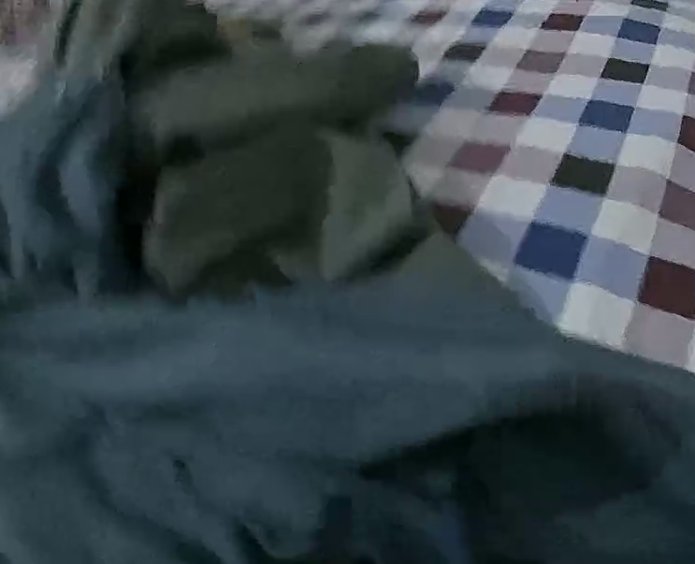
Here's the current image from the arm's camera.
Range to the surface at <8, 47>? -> Roughly 29.7 inches from the viewpoint.
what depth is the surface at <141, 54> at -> 11.6 inches or so.
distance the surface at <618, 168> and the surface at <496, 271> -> That's roughly 2.8 inches.
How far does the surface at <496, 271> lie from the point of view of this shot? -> Maybe 7.6 inches.
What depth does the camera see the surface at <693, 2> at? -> I'd estimate 11.2 inches.
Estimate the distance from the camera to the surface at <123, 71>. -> The surface at <123, 71> sits about 11.5 inches away.
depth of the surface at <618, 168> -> Approximately 8.2 inches.
